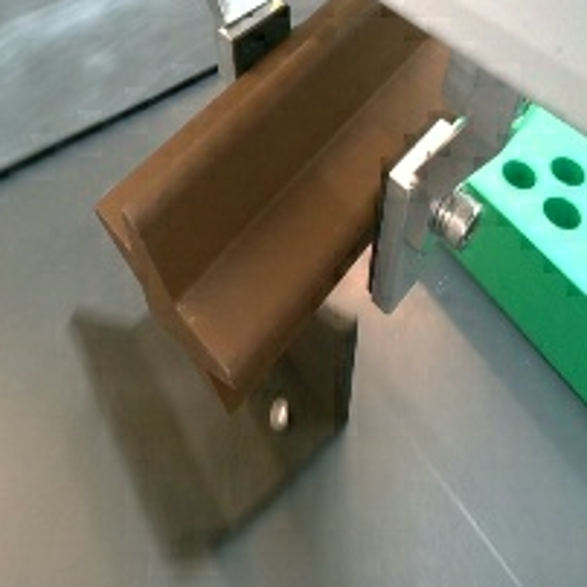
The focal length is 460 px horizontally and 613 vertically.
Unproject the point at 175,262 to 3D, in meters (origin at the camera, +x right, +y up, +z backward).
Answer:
(-0.031, 0.006, -0.121)

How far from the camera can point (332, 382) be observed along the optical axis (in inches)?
9.18

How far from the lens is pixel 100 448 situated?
0.254 meters

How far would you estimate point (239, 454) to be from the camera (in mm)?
243

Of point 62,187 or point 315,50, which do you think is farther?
point 62,187

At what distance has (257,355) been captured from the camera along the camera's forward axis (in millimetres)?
122

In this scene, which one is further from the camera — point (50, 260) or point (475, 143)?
point (50, 260)

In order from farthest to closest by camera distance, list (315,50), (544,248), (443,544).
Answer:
(544,248) > (443,544) > (315,50)

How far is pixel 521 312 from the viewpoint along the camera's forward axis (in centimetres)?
27.6

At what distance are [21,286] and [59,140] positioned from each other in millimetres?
112

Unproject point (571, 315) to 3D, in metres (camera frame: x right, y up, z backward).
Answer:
(0.154, -0.009, -0.246)

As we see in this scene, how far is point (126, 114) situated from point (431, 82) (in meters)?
0.320

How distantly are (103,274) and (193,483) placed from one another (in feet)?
0.476

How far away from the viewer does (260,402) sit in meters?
0.257

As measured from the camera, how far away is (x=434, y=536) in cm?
22.6

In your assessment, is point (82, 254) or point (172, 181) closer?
point (172, 181)

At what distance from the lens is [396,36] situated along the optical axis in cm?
15.6

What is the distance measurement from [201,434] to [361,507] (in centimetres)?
9.0

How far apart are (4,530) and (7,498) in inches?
0.52

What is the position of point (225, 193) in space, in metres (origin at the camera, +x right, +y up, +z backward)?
(-0.019, 0.021, -0.127)

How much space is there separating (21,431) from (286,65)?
8.92 inches

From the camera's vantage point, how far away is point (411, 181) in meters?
0.113

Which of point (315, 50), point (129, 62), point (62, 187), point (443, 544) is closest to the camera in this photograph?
point (315, 50)
